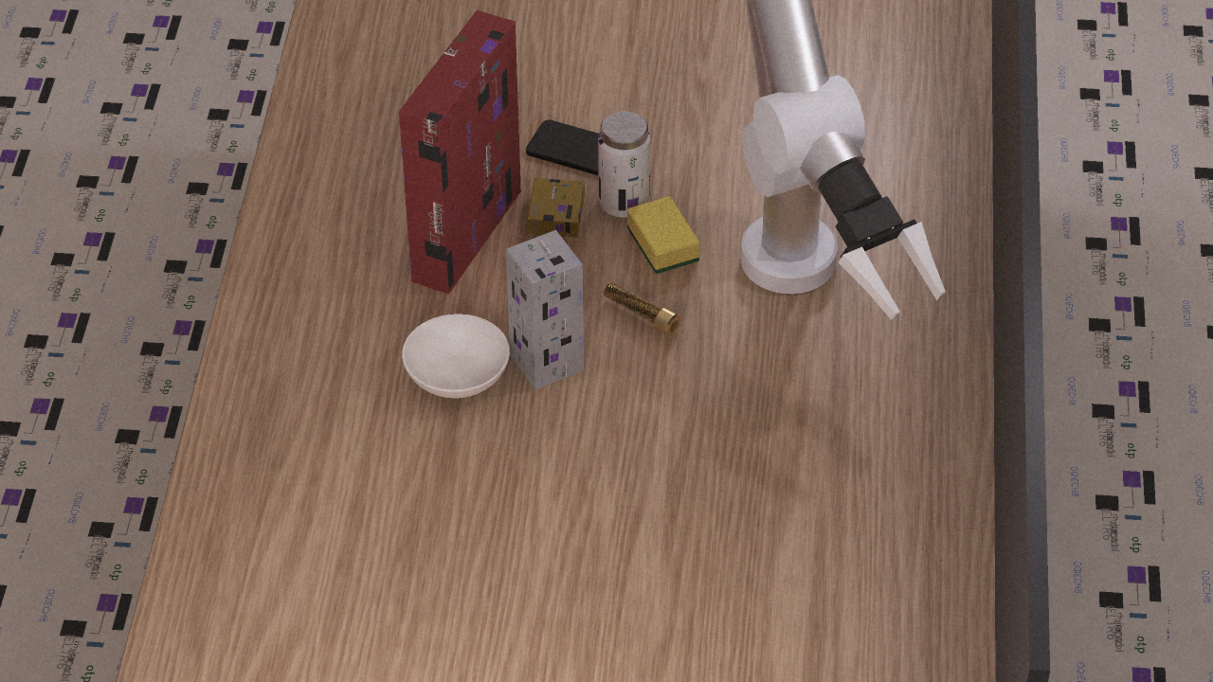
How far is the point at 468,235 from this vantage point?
3516 mm

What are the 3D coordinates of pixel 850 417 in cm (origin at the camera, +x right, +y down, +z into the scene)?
(29.3, 9.2, 337.0)

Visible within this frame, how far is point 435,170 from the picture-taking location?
3367mm

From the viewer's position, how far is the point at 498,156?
353.0cm

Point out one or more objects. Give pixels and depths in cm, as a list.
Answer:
- box (461, 151): 340.3 cm

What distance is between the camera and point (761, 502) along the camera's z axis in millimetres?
3277

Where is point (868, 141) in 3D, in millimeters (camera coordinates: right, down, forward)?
(347, -264, 3712)

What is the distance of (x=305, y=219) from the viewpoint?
3611 mm

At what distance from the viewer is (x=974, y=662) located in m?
3.114

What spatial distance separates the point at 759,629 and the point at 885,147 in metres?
0.828

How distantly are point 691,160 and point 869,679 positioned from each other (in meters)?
0.868

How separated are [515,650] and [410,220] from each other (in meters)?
0.606

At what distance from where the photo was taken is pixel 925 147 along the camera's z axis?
370.4 centimetres

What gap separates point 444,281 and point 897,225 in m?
0.610

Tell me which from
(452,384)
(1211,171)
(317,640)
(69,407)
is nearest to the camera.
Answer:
(317,640)

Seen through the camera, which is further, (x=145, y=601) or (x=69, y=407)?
(x=69, y=407)

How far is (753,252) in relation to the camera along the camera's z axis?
3.517 m

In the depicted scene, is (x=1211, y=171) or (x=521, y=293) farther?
(x=1211, y=171)
